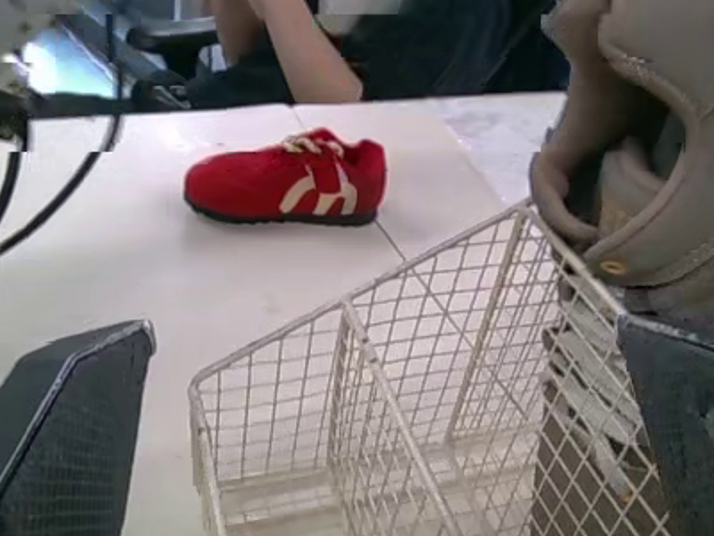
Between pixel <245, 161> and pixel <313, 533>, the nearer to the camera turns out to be pixel <313, 533>.
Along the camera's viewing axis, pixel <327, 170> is 56 centimetres out.
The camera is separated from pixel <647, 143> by 24 centimetres.
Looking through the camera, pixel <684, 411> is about 8 centimetres away.
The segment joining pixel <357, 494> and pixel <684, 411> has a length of 32 centimetres.
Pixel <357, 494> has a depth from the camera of 38 centimetres.
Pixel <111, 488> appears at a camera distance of 8 centimetres.
